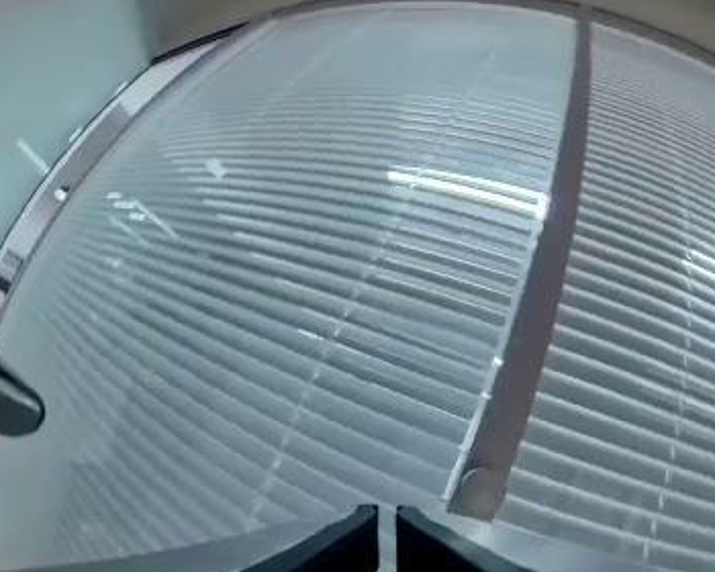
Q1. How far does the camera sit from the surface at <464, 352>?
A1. 24.7 cm.

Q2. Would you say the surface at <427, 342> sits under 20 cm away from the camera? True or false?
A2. False.

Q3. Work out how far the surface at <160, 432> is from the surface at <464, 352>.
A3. 33.0 cm.

